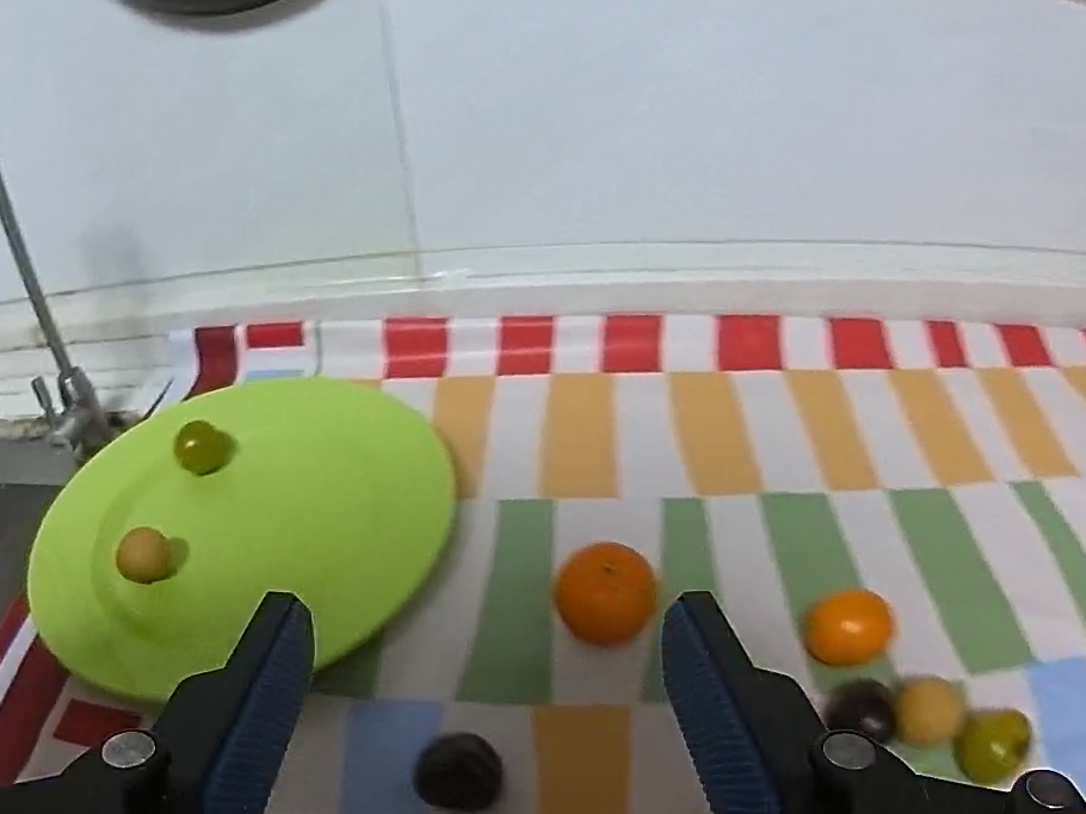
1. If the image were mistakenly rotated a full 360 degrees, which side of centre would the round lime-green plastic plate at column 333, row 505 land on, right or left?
left
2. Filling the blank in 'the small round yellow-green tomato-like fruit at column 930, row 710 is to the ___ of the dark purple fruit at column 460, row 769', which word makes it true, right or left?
right
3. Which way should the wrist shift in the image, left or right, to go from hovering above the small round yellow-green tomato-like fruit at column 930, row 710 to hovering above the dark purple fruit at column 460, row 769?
left
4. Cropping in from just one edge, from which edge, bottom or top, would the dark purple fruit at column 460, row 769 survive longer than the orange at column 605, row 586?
top
